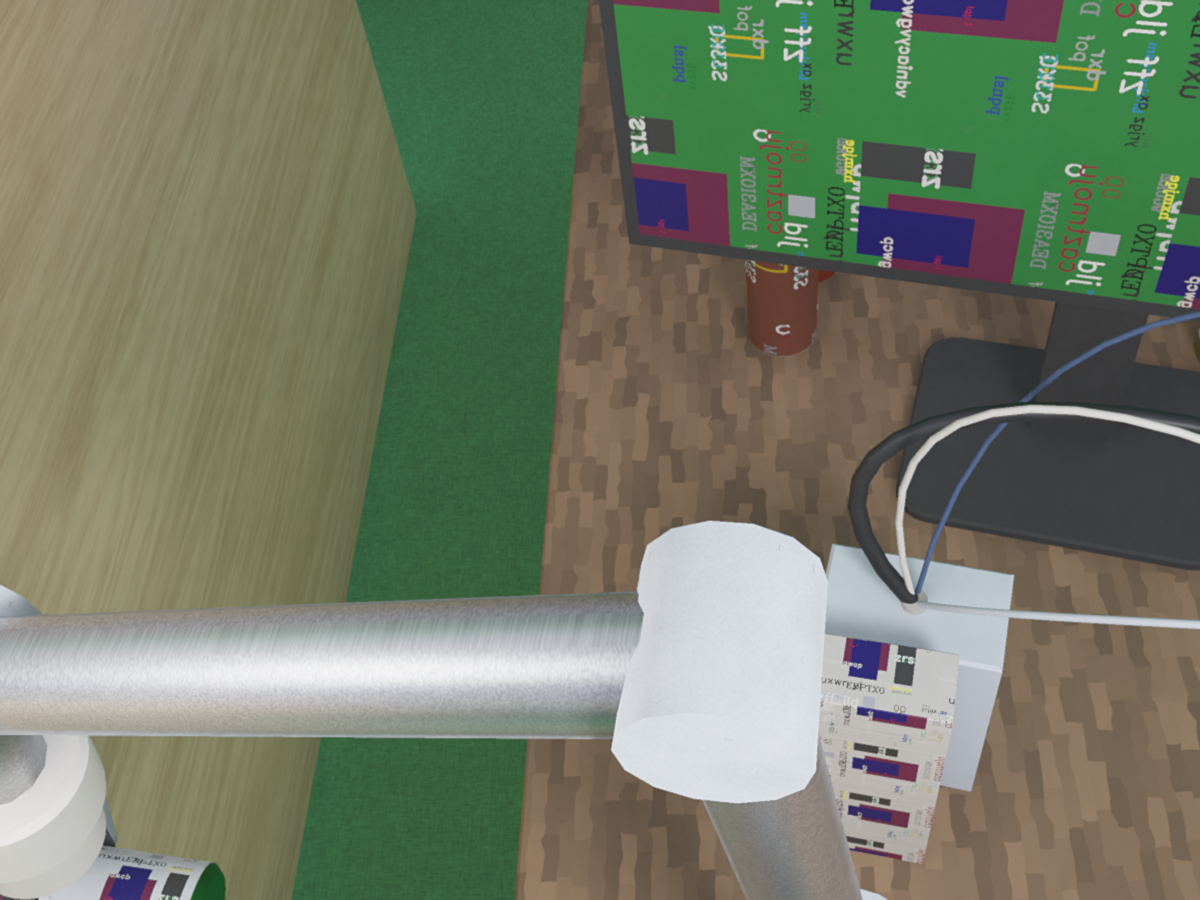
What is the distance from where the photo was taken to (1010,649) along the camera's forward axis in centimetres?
87.3

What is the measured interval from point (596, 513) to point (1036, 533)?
0.303 m

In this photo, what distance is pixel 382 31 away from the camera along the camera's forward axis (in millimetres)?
2405

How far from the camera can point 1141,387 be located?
97.7cm

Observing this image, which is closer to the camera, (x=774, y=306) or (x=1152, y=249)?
(x=1152, y=249)

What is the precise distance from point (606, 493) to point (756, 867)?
22.10 inches

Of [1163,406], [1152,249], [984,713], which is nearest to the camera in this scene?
[984,713]

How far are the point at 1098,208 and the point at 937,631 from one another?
0.883 ft

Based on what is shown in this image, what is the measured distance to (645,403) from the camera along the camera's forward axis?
1031 mm

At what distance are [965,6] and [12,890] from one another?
0.622 m

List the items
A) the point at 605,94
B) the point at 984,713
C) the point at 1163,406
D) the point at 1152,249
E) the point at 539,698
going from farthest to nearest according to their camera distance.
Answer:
the point at 605,94
the point at 1163,406
the point at 1152,249
the point at 984,713
the point at 539,698

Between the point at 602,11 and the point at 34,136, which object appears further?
the point at 34,136

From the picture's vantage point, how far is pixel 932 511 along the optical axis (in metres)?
0.931

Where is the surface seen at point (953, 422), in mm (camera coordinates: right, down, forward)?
(162, -13, 621)

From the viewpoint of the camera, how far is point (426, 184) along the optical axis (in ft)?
7.019

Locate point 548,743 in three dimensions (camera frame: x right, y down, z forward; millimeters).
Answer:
(-33, 188, 868)

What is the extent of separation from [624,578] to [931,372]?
0.921ft

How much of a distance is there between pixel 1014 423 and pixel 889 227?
210 millimetres

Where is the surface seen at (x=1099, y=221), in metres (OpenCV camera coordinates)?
(0.292, -0.133, 0.791)

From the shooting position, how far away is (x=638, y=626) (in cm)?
36.3

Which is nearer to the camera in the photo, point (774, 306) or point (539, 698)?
point (539, 698)

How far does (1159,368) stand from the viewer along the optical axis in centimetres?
98.5

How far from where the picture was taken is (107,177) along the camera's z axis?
1.085m
